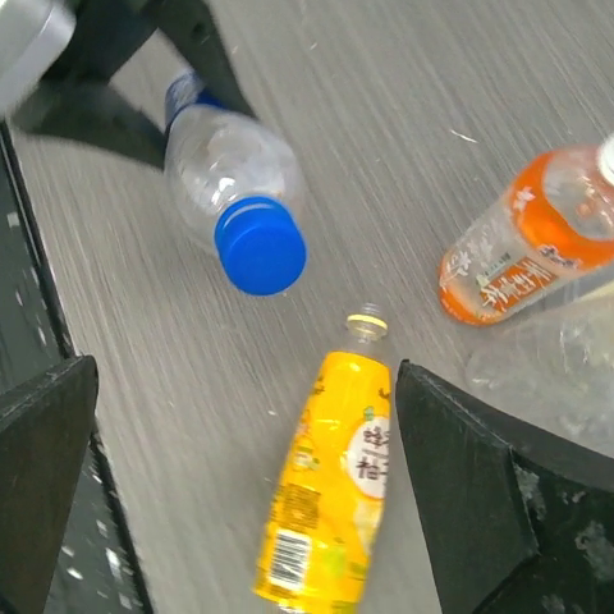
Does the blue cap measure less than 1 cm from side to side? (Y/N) N.
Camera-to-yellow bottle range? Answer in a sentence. From the lens, the yellow bottle is about 36 cm away.
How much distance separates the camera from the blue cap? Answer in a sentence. The scene depth at the blue cap is 19 cm.
